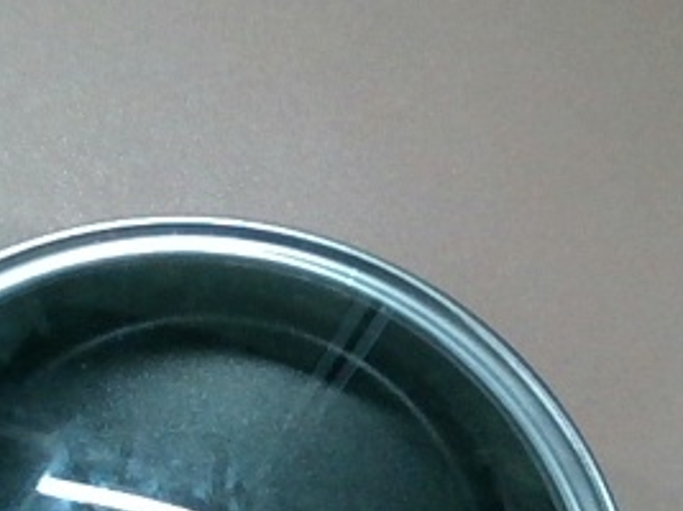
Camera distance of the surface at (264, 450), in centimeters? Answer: 24.3 cm
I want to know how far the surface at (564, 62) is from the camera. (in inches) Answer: 11.4 in
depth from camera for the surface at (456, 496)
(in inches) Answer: 9.3 in
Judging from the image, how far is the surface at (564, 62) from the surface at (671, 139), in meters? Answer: 0.037 m
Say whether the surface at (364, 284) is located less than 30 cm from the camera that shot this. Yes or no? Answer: yes
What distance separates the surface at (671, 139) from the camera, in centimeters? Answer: 29.0 cm
